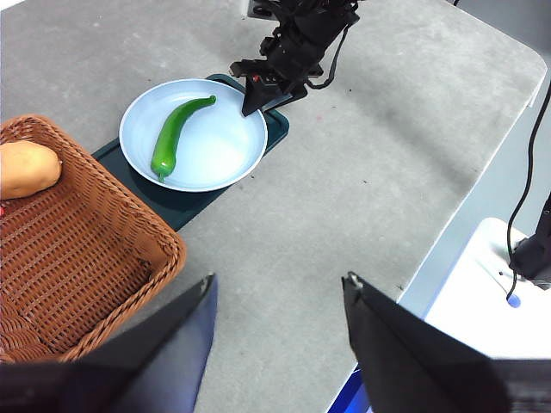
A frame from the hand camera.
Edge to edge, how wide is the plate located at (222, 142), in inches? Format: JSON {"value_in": 8.0}
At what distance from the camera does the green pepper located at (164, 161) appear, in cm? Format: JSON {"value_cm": 51.8}
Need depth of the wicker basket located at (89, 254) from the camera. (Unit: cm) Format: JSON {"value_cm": 46.0}
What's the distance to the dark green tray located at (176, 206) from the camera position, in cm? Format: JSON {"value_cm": 51.7}
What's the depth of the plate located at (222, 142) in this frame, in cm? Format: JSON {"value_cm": 57.8}
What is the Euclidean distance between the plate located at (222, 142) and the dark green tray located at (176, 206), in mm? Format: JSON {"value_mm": 125}
